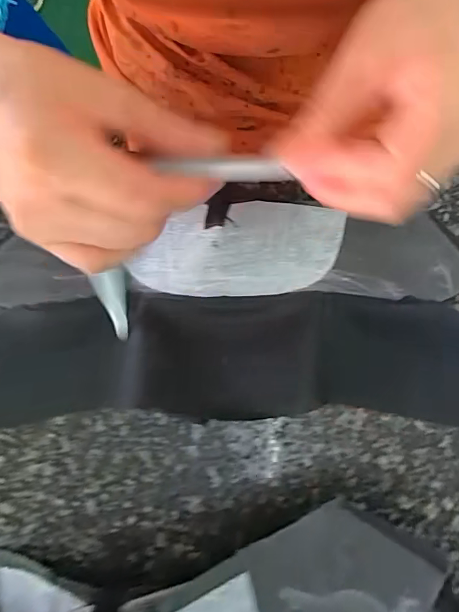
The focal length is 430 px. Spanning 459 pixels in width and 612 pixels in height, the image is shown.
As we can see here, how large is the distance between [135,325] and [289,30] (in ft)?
0.710

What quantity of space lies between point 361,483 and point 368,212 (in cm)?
18.0

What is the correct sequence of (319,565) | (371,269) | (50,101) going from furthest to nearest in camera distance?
(371,269) → (319,565) → (50,101)

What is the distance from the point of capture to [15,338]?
303 millimetres

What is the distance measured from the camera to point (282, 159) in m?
0.166

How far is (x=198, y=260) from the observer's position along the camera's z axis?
0.878ft

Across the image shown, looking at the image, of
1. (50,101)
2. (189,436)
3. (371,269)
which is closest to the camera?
(50,101)

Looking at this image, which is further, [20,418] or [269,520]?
[20,418]

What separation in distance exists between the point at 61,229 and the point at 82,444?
158mm

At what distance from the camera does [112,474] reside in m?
0.304

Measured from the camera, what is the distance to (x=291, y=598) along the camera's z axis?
23.6cm

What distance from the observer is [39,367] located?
30.5 centimetres

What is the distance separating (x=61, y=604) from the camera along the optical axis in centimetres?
27.7

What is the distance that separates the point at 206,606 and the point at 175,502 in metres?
0.070

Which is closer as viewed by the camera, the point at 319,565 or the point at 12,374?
the point at 319,565

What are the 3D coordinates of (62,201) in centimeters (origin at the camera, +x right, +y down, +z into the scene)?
(-6.4, -4.4, 17.8)

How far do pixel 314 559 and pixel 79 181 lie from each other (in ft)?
0.676

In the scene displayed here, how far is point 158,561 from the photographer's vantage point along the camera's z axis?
0.298 meters

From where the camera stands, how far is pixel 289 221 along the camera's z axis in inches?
10.46

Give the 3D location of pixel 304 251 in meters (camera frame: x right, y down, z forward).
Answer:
(0.049, -0.037, 0.268)

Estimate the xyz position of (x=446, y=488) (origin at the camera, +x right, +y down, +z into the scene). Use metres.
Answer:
(0.130, 0.103, 0.267)

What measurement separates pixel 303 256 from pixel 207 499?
0.154m

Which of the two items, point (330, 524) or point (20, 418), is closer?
point (330, 524)
